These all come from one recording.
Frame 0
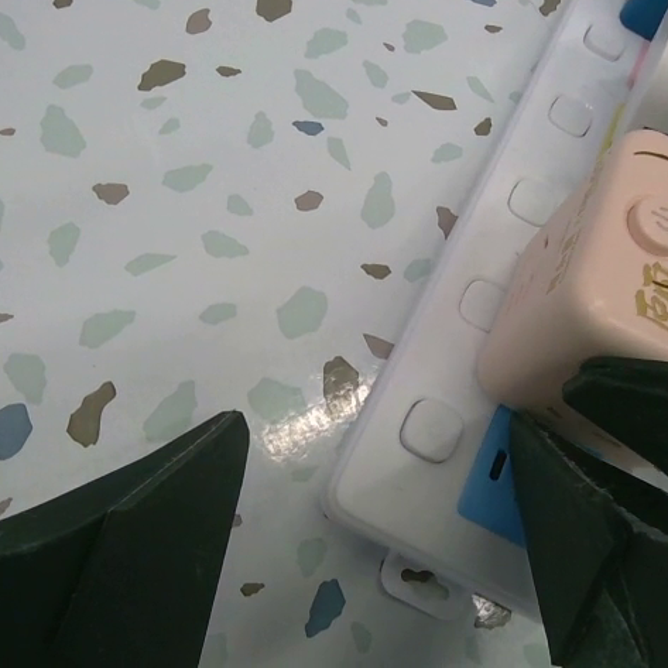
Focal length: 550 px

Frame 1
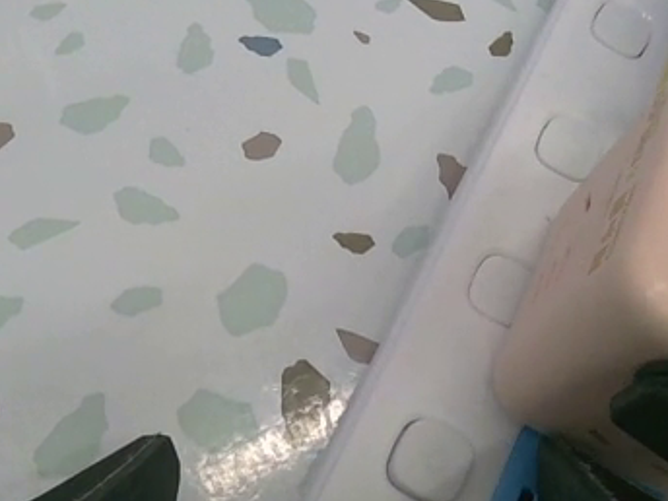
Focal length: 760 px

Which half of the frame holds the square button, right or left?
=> right
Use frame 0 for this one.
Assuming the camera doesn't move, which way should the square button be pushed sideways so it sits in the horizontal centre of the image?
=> left
